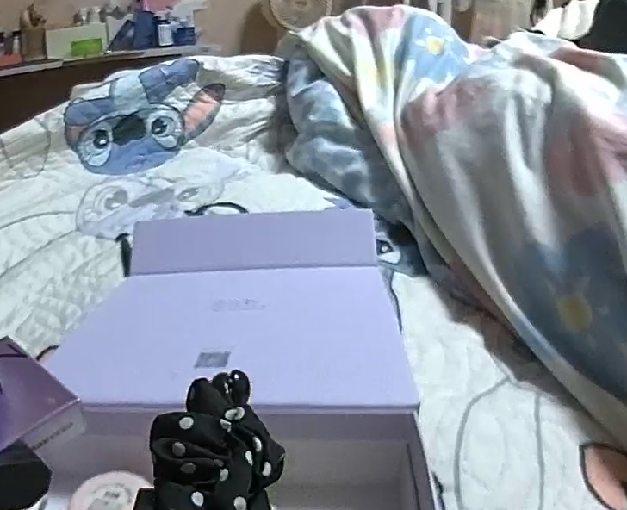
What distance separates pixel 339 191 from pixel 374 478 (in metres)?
0.433

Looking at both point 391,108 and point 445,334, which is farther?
point 391,108

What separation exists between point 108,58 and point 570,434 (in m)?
1.403

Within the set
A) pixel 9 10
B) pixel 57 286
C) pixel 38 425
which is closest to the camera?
pixel 38 425

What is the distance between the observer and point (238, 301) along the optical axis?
383mm

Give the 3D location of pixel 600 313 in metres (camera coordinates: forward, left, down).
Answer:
(0.336, -0.205, 0.029)

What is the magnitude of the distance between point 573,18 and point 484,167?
1.813 feet

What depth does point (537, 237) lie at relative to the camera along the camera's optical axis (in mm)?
392

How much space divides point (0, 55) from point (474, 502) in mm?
1786

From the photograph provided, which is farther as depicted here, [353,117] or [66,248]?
[353,117]

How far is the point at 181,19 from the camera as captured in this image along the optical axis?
1474 millimetres

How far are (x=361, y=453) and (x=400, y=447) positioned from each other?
0.021 m

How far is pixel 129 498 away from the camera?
0.233 metres

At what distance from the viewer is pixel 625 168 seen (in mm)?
342

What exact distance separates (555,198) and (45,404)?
0.392m

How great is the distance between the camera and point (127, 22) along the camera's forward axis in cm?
142.5

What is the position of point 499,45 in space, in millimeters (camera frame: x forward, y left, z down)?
(570, -227, -253)

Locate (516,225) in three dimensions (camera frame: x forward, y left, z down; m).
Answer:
(0.414, -0.166, -0.030)

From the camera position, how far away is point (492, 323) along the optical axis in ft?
1.396

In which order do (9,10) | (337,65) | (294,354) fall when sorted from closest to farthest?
1. (294,354)
2. (337,65)
3. (9,10)

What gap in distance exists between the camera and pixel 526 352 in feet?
1.296

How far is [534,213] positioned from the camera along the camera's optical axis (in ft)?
1.326

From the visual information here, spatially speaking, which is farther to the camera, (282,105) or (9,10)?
(9,10)
